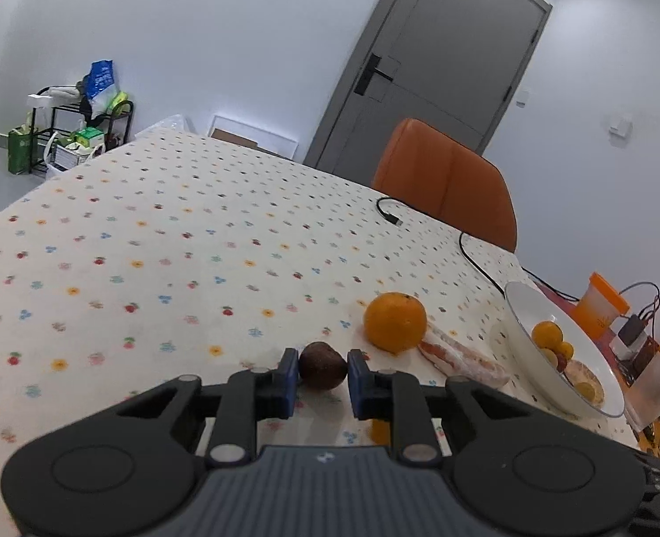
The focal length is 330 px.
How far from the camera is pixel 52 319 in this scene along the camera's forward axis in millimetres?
121

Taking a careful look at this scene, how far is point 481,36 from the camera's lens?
4.275 ft

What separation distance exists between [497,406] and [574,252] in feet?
4.011

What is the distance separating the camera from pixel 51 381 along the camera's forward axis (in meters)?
0.098

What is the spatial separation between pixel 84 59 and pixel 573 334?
7.498ft

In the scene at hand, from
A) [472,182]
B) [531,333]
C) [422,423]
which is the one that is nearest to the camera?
[422,423]

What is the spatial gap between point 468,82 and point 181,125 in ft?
4.869

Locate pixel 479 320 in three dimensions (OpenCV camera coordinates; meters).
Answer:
(0.154, 0.052, 0.313)

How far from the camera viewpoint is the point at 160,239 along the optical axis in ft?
0.698

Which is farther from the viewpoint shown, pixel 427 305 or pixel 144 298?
pixel 427 305

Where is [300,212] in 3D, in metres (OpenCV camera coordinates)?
(-0.031, -0.058, 0.342)

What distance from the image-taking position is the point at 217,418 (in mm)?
71

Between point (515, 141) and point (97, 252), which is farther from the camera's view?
point (515, 141)

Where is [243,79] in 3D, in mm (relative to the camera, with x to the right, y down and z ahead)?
(-428, -947, 1410)

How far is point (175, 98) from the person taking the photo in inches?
55.61

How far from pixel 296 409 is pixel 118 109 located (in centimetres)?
175.7

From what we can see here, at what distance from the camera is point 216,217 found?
0.883 ft

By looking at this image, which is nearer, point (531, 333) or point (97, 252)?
point (97, 252)

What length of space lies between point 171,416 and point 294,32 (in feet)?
5.641

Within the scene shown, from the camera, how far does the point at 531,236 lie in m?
1.196

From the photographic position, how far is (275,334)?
0.188 meters

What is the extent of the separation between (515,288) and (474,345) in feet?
0.411

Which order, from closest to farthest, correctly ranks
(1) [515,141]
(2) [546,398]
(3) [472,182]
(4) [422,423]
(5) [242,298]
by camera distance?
(4) [422,423], (5) [242,298], (2) [546,398], (3) [472,182], (1) [515,141]
